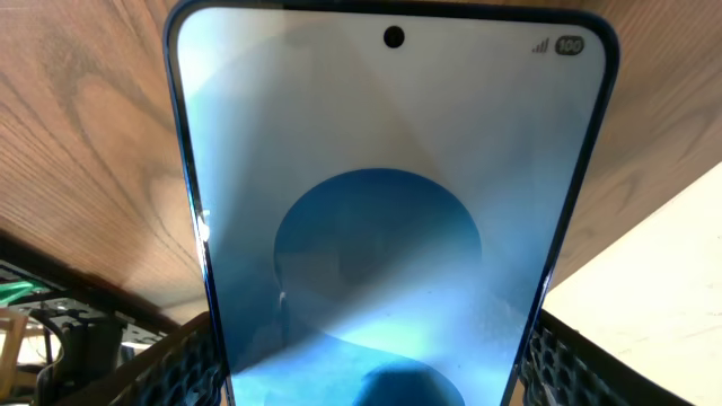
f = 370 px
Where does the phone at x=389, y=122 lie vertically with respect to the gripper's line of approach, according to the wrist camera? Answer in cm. 5.6 up
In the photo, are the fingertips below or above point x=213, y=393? above
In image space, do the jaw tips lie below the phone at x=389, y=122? yes
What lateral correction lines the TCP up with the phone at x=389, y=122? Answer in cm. 0.6 to the right
